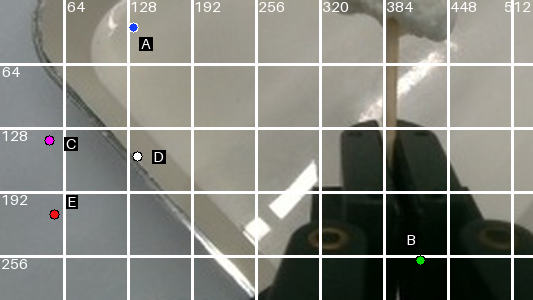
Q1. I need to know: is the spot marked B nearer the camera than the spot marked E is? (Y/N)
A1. Y.

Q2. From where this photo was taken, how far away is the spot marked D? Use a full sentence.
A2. Looking through the camera, the spot marked D is about 12.0 centimeters away.

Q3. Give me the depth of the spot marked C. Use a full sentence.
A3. The distance between the lens and the spot marked C is 14.2 centimeters.

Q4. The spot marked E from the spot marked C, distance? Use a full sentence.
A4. In the real scene, the spot marked E and the spot marked C are separated by 2.1 centimeters, point to point.

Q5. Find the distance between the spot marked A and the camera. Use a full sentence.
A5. From where the picture was taken, the spot marked A is about 15.2 centimeters away.

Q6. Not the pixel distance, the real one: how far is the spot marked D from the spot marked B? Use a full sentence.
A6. Measured in 3D, the distance from the spot marked D to the spot marked B is 7.3 centimeters.

